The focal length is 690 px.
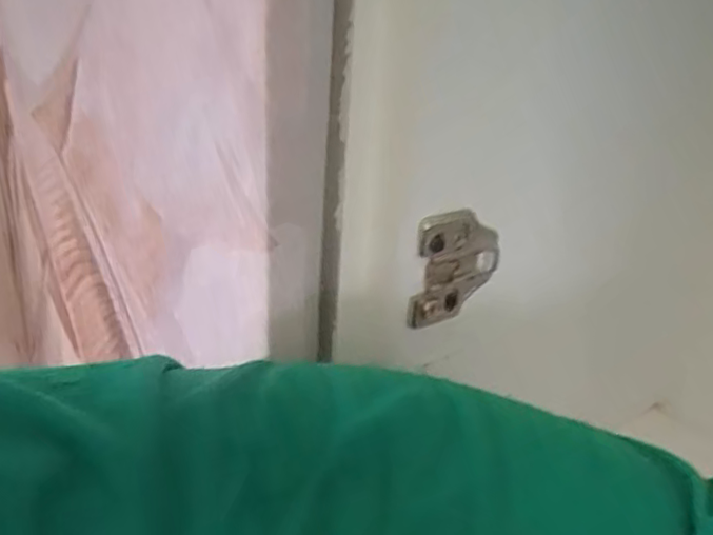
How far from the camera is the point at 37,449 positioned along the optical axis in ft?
0.619

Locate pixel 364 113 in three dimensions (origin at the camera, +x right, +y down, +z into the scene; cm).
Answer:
(0.3, -6.3, 28.2)

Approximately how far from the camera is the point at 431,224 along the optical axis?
0.296m

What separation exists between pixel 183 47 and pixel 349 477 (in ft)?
0.694

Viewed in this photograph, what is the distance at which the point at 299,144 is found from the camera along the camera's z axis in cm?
26.5

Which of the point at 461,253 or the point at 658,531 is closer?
the point at 658,531

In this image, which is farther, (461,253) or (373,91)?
(461,253)

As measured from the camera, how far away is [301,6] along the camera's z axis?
0.242m

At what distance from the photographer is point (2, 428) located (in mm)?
191

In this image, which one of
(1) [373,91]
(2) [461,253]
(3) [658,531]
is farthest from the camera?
(2) [461,253]

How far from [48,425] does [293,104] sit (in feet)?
0.456

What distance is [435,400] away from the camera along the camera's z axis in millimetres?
234

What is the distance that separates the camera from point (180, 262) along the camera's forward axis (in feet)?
1.155

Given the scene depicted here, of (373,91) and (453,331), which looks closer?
(373,91)

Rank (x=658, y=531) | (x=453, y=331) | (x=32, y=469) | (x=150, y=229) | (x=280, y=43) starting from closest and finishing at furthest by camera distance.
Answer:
1. (x=32, y=469)
2. (x=658, y=531)
3. (x=280, y=43)
4. (x=150, y=229)
5. (x=453, y=331)

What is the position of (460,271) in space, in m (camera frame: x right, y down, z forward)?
(0.047, 0.002, 0.320)

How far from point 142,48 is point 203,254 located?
0.337 feet

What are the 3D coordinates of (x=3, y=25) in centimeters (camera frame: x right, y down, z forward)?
(-29.6, -20.3, 56.5)

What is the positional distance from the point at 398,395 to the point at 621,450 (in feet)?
0.255

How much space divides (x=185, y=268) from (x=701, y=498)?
24.3 centimetres

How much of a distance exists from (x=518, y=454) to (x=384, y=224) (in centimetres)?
12.4

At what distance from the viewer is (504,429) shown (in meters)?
0.234

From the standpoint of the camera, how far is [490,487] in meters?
0.218
